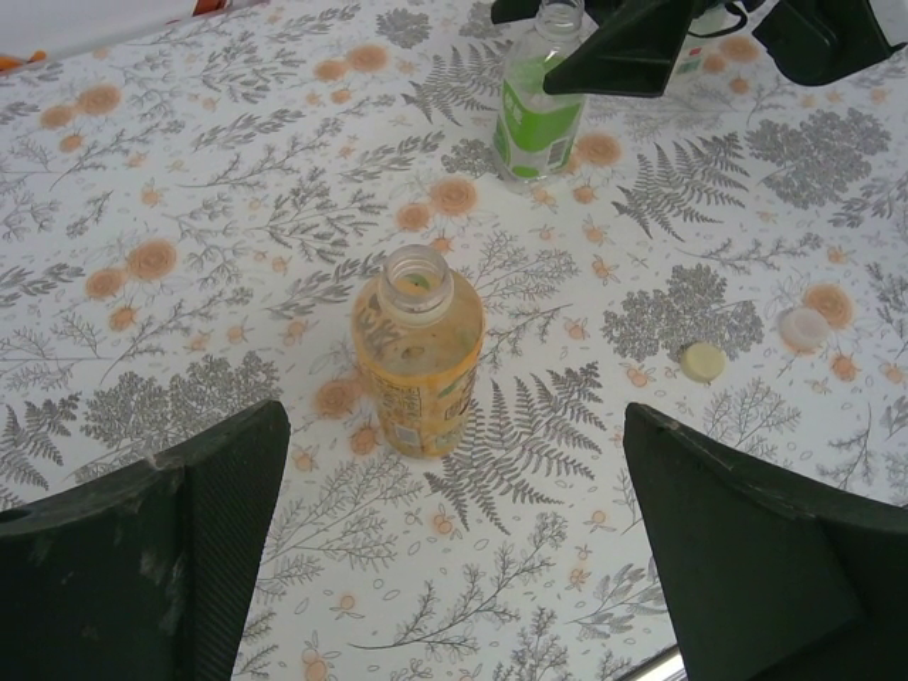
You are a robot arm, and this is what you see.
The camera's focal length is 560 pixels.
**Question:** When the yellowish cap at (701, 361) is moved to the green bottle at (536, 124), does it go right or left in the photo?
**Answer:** left

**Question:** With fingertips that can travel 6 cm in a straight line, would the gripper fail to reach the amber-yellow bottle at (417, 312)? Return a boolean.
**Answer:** true

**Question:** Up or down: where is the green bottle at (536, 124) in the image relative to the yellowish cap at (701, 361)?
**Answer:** up

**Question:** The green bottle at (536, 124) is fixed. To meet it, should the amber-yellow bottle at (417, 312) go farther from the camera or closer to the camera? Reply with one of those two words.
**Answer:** farther

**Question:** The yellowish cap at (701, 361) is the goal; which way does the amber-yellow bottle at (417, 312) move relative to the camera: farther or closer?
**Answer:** farther

